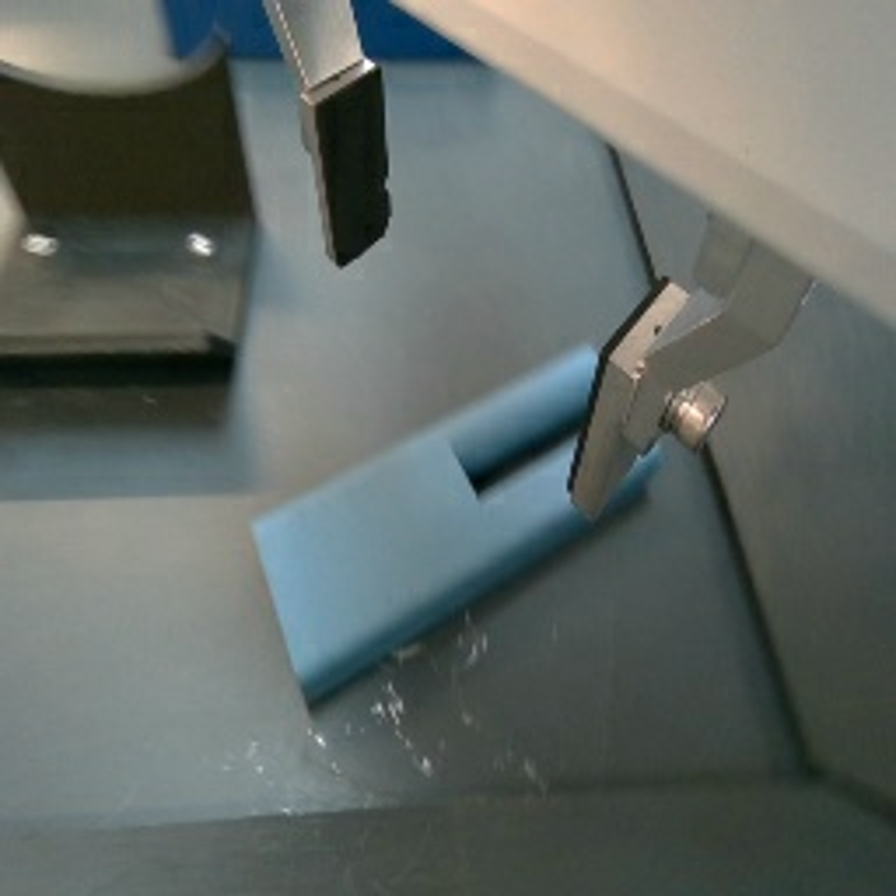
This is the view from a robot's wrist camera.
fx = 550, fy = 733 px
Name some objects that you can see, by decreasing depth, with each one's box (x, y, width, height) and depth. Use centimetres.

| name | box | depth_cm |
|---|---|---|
| black metal bracket | [0, 46, 256, 318] | 27.3 |
| blue plastic block | [256, 350, 339, 350] | 18.4 |

